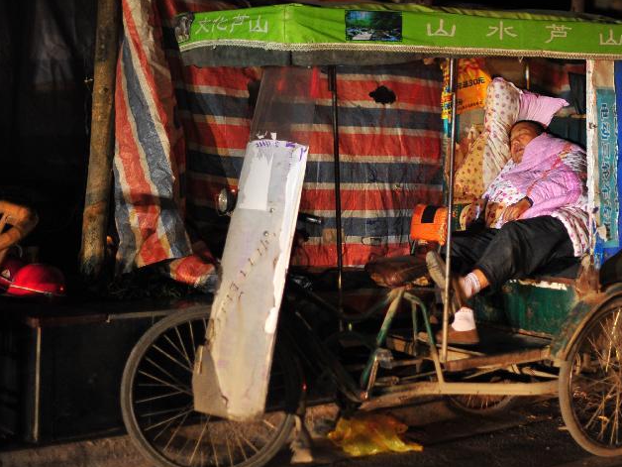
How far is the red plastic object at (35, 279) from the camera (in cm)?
518.4
